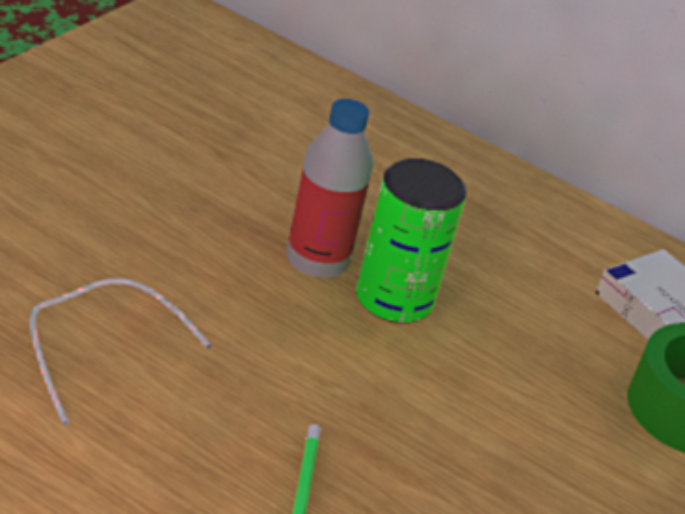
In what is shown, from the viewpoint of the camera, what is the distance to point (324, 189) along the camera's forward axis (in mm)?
1146

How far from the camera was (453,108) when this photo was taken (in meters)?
1.429

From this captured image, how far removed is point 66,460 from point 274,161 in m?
0.421

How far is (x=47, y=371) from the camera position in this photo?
1047 mm

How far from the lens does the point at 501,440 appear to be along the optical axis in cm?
108.4

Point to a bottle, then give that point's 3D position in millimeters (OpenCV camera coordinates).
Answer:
(332, 192), at (-8, -51, 1146)

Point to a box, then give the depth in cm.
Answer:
[661, 295], 122.0 cm

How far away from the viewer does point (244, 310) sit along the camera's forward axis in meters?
1.148

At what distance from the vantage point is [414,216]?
3.612ft

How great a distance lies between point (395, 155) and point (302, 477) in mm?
444

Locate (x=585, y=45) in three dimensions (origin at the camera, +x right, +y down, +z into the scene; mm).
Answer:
(220, -191, 1317)

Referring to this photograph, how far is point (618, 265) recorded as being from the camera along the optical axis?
124.3 centimetres

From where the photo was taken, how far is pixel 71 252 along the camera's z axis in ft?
3.821

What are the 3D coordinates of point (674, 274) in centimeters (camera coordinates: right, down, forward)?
(28.6, 1.5, 124.7)
